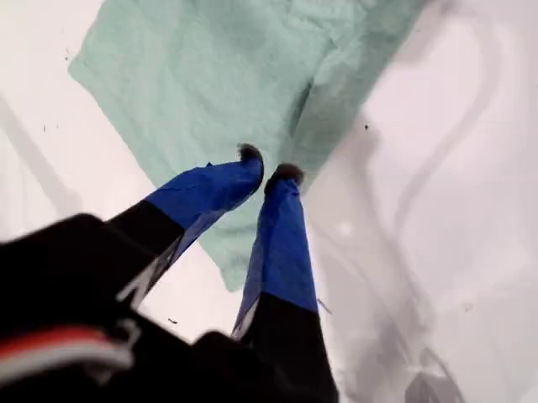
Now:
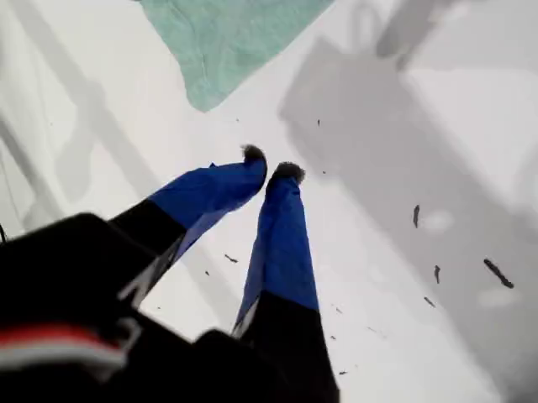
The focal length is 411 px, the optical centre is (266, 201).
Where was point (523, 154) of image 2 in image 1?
[330, 227]
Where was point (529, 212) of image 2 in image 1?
[336, 256]
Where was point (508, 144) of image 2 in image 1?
[323, 223]
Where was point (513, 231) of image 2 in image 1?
[331, 267]
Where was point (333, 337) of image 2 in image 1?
hidden
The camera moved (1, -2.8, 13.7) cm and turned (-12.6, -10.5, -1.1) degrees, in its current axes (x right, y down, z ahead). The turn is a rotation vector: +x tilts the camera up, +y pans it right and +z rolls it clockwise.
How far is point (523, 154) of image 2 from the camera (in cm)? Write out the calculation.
Same point in image 1: (330, 227)
Lens distortion: small
With the camera's turn undone = (330, 227) rotated by (12.6, 10.5, 1.1) degrees = (412, 137)
Parallax in x = 412 - 523 = -111 px
Pixels from centre = 412 - 266 = 146 px
Depth = (focal length * move right - pixels from centre * move ahead) / parallax = (411 * 1 - 146 * 13.7) / (-111) = (411 - 2000.2) / (-111) = -1589.2 / (-111) = 14.3 cm
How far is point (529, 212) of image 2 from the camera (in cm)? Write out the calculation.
Same point in image 1: (336, 256)
Lens distortion: small
With the camera's turn undone = (336, 256) rotated by (12.6, 10.5, 1.1) degrees = (416, 168)
Parallax in x = 416 - 529 = -113 px
Pixels from centre = 416 - 266 = 150 px
Depth = (focal length * move right - pixels from centre * move ahead) / parallax = (411 * 1 - 150 * 13.7) / (-113) = (411 - 2055) / (-113) = -1644 / (-113) = 14.5 cm
